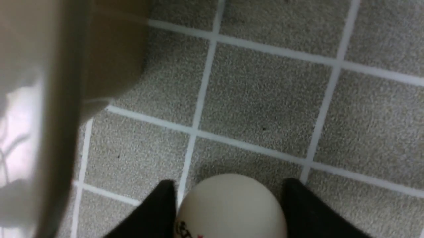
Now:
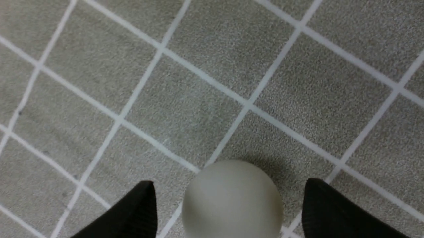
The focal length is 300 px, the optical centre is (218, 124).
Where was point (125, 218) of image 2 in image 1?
on the gripper
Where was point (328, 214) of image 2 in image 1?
on the gripper
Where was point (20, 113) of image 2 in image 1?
out of view
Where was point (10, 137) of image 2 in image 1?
out of view
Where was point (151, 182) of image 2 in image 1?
on the gripper
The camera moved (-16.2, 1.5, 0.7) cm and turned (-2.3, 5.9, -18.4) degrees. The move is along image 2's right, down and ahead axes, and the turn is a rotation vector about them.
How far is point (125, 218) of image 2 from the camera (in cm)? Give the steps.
Same point in image 1: it moves with the camera, so can't triangulate
Estimated depth ≈ 8.8 cm
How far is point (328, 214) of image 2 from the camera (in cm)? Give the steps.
Same point in image 1: it moves with the camera, so can't triangulate
Estimated depth ≈ 9.3 cm
